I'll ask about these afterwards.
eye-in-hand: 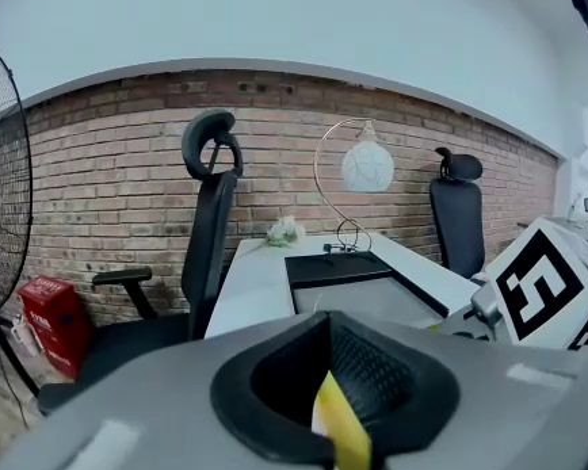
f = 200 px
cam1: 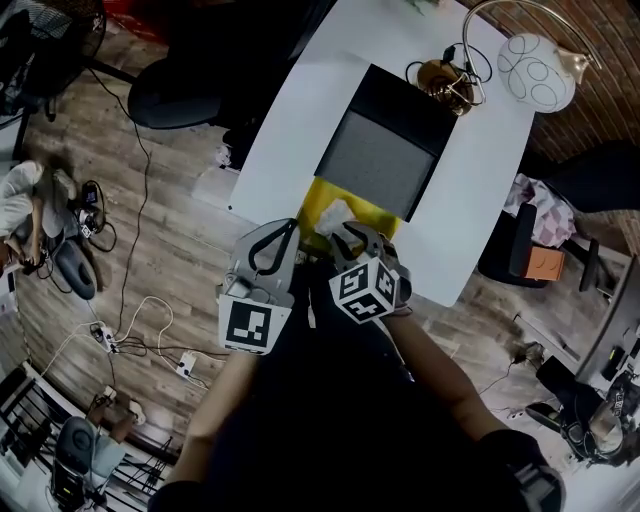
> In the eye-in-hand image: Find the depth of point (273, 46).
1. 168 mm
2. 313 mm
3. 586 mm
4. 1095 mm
3
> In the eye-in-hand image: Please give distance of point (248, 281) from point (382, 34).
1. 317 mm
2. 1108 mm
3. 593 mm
2
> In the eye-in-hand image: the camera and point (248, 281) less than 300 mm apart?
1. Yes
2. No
2
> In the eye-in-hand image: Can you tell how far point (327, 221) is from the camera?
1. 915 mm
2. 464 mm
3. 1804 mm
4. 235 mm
1
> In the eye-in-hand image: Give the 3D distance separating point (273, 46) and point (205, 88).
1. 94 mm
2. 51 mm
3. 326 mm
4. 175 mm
3
